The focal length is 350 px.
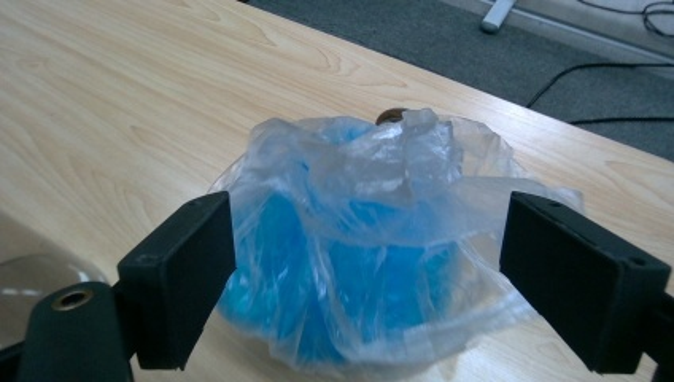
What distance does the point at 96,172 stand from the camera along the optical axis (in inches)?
12.19

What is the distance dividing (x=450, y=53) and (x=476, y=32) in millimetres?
175

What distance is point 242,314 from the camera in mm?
161

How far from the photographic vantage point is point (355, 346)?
0.502 feet

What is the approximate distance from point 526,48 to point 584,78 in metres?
0.232

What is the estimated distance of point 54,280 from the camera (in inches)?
10.27

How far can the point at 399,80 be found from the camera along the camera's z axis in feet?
1.202

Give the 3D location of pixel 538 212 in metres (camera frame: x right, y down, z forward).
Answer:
(0.048, 0.005, 0.081)

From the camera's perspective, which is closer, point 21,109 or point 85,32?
point 21,109

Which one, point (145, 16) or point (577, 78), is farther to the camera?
point (577, 78)

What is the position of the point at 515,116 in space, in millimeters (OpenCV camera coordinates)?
(178, -73, 341)

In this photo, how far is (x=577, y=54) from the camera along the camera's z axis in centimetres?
131.4

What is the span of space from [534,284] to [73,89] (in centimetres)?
44.5

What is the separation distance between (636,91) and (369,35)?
0.983 metres

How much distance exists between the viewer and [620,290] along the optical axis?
0.203 ft

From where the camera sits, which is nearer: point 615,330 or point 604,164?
point 615,330

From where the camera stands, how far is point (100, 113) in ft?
1.128
